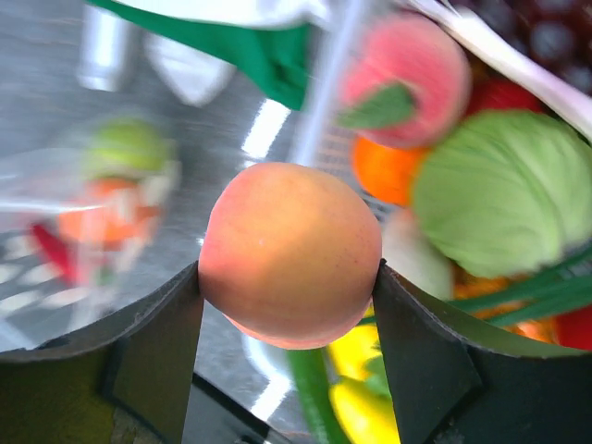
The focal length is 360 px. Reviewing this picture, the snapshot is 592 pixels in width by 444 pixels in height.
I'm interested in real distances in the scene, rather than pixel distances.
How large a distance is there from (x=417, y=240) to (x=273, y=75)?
19.6 cm

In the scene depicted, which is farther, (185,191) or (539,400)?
(185,191)

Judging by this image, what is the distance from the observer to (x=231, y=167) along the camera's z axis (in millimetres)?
381

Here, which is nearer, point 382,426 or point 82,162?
point 382,426

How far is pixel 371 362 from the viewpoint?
21.8 cm

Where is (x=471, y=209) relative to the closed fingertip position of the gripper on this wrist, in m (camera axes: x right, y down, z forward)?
(0.099, -0.028, 0.048)

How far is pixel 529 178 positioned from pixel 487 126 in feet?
0.13

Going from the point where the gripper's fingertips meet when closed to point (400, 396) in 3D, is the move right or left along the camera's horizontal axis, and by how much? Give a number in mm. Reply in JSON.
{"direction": "right", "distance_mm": 35}

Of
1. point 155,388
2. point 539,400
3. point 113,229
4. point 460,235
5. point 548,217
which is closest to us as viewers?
point 539,400

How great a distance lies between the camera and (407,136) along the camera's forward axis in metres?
0.21

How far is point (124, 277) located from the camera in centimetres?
44.5

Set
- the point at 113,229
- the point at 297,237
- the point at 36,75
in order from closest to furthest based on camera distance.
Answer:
1. the point at 297,237
2. the point at 113,229
3. the point at 36,75

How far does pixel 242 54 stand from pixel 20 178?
0.34 metres

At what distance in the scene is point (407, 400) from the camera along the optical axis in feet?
0.34

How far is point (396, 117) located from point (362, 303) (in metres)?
0.12

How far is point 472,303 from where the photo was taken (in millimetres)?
203

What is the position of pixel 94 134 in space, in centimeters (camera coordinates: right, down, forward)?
(-18.7, -8.3, 33.7)

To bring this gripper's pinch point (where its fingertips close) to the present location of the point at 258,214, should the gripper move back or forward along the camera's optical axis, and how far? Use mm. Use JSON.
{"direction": "back", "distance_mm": 23}

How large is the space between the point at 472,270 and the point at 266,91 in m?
0.23

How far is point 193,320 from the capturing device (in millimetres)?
127

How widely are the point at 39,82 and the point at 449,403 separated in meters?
0.52

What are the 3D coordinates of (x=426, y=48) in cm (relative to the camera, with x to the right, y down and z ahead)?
(7.2, -9.5, 19.5)

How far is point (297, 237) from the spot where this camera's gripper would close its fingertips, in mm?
30

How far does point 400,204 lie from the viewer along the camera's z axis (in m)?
0.29

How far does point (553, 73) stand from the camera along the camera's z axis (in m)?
0.19

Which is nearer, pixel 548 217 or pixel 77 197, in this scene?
pixel 548 217

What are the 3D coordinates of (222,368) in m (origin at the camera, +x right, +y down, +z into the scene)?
(-0.087, 0.176, 0.435)
